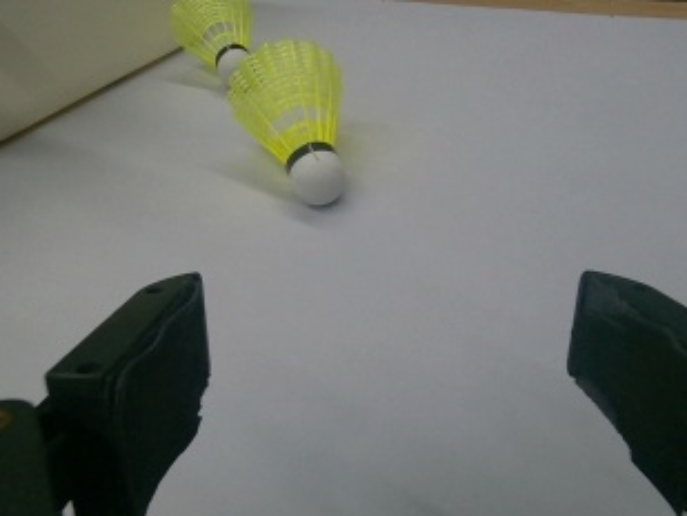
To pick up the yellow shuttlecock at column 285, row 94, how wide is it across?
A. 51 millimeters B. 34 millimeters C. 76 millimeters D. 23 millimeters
A
